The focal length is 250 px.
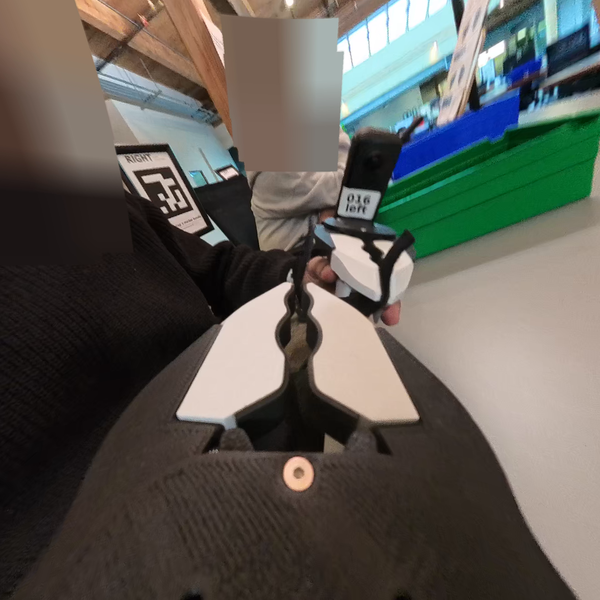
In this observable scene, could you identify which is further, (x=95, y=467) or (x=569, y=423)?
(x=569, y=423)

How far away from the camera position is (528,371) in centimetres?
18.7

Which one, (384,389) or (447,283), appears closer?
(384,389)

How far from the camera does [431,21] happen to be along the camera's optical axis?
15.545 feet

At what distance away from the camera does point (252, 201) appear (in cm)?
111.4

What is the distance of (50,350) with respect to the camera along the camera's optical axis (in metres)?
0.18

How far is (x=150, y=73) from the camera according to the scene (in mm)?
3880

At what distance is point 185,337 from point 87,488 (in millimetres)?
250

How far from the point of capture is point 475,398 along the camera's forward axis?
188 mm

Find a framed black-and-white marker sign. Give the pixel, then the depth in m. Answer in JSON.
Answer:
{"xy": [162, 191], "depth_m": 0.804}

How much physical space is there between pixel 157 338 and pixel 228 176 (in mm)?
1596

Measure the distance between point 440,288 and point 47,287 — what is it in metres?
0.40

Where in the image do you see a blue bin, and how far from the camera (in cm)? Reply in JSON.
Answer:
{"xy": [454, 142], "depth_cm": 63.2}

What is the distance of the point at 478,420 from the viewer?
175mm

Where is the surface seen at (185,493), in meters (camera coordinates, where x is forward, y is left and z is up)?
(0.047, 0.021, -0.036)

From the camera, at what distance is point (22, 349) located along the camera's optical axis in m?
0.17

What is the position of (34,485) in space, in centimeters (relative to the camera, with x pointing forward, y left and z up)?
(15.4, 16.2, -11.3)

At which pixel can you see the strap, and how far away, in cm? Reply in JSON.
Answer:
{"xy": [300, 276], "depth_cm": 14.0}

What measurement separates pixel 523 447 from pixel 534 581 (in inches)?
5.98
